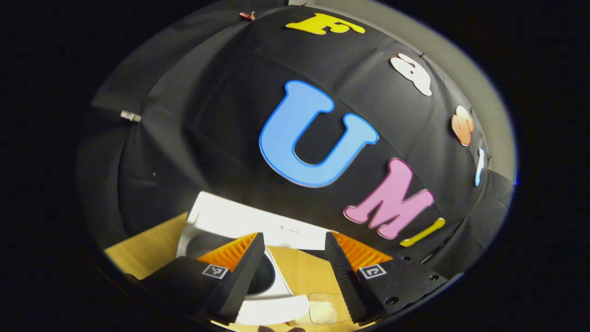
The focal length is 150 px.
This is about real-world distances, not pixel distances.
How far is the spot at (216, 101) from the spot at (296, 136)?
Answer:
31.2 centimeters
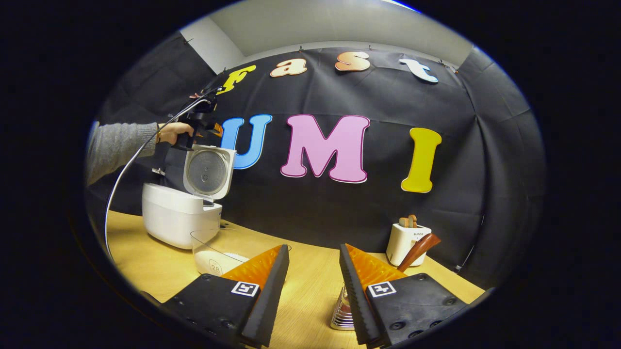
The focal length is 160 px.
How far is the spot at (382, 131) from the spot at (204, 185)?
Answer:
77.0 centimeters
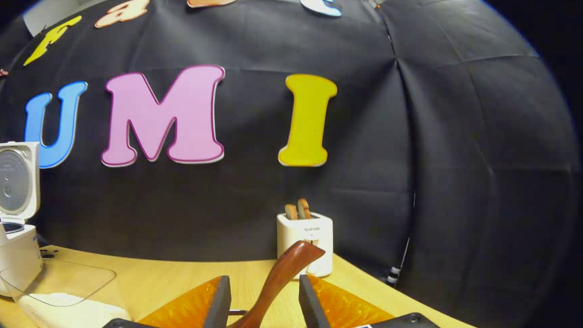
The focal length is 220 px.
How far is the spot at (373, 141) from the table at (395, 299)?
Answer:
49.9 centimeters
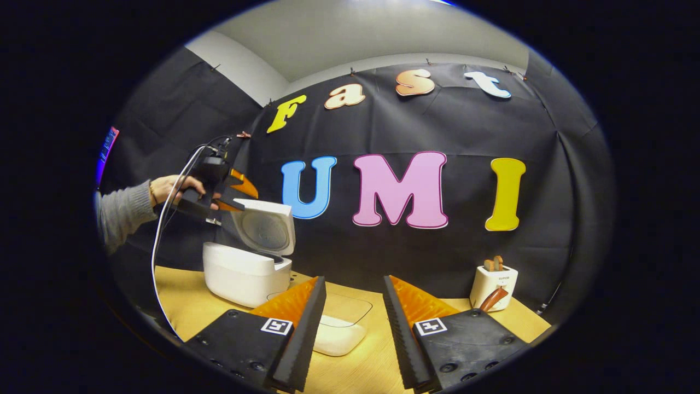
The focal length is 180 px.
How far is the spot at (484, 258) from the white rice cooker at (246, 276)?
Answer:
77.1 centimeters
